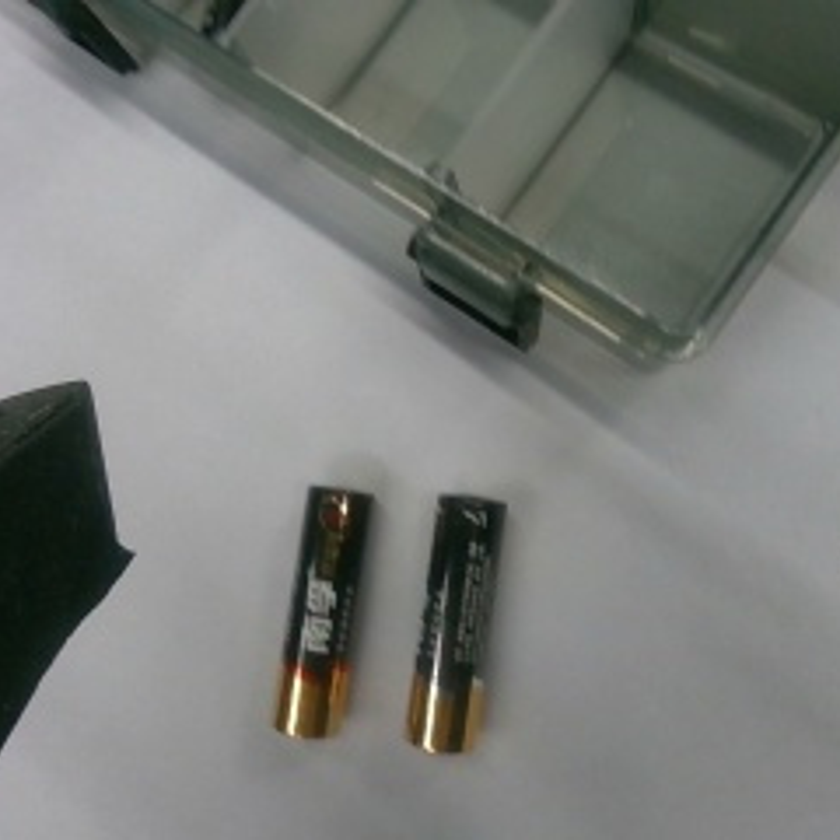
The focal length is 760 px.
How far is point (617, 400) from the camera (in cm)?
15.7
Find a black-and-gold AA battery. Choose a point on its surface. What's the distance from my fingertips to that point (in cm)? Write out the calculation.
Where the fingertips would meet: pixel (489, 478), depth ≈ 11.2 cm
Black-and-gold AA battery: pixel (334, 526), depth ≈ 15.0 cm
Forward = object depth - fingertip depth = 15.0 - 11.2 = 3.8 cm
Right of the fingertips ≈ -2.7 cm
Down from the fingertips ≈ 1.2 cm
Total distance = √(forward² + right² + down²) = √(3.8² + (-2.7)² + 1.2²) = 4.8 cm
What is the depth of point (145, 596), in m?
0.166
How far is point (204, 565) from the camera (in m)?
0.165
